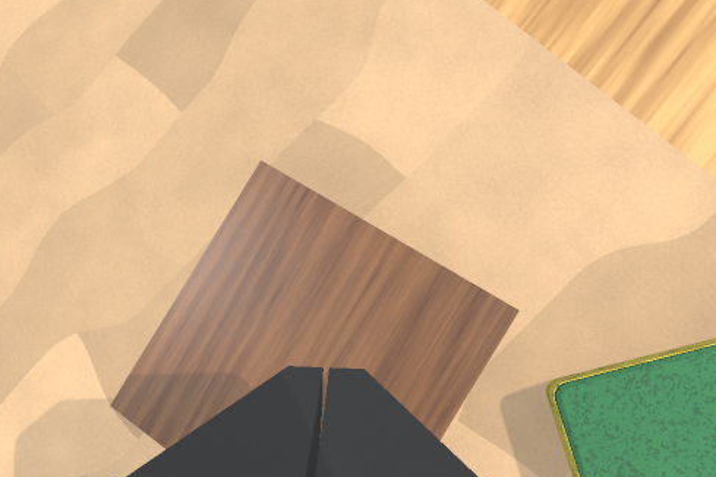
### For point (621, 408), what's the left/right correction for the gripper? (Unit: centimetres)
right 6.2 centimetres

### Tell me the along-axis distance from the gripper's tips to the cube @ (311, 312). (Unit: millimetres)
24 millimetres

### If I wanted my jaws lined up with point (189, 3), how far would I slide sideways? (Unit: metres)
left 0.052 metres

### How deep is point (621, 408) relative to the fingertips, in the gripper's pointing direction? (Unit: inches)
1.2 inches

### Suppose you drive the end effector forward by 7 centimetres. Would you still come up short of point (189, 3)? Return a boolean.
true

